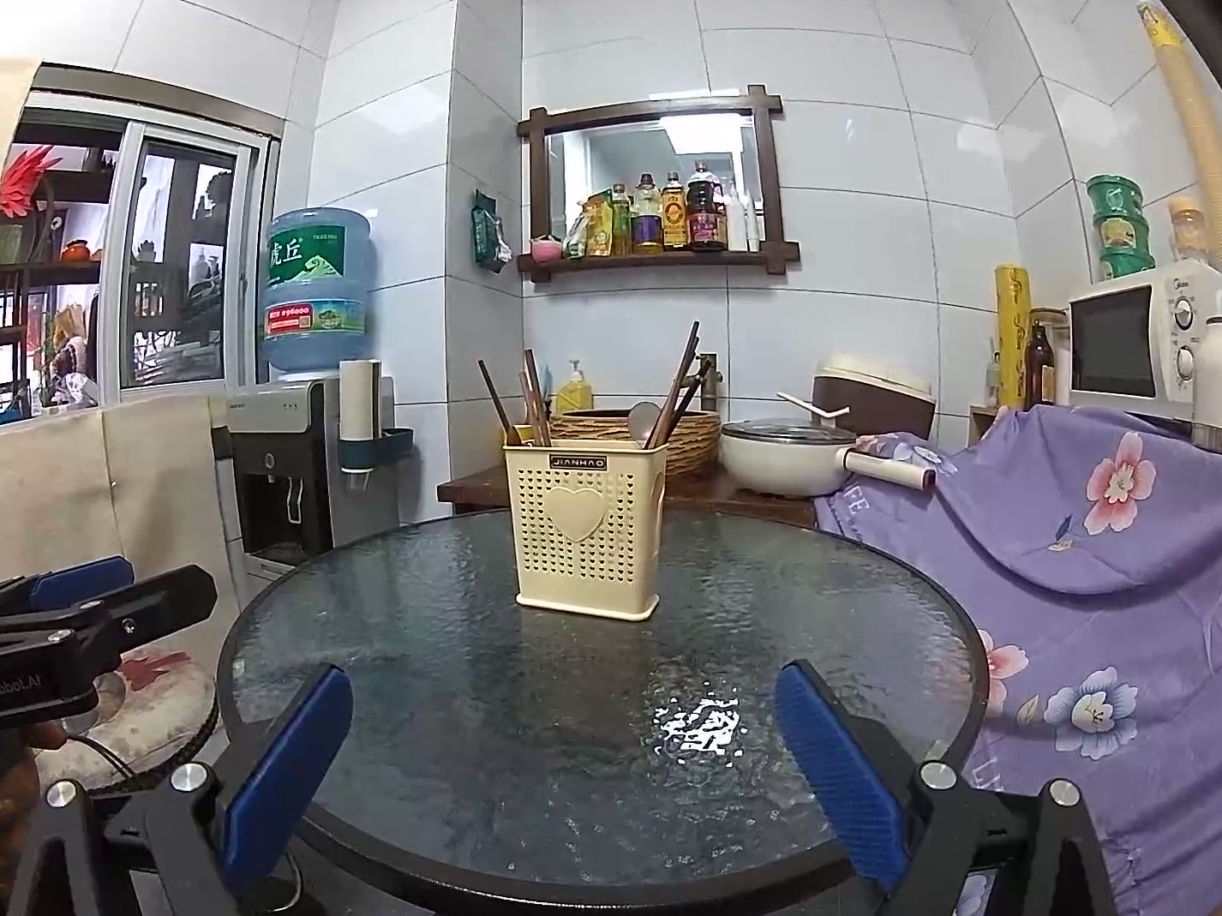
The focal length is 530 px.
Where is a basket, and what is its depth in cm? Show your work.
Location: (583, 502)
Opposite edges: (585, 440), (585, 613)
Span in pixels = 613 − 440 = 173 px
Actual span ≈ 16.1 cm
Distance = focal length × actual span ÷ span in pixels = 530 × 16.1 ÷ 173 = 49.3 cm
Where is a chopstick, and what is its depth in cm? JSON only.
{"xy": [658, 436], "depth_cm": 47.0}
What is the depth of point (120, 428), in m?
0.823
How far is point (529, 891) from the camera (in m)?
0.189
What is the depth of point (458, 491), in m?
1.137
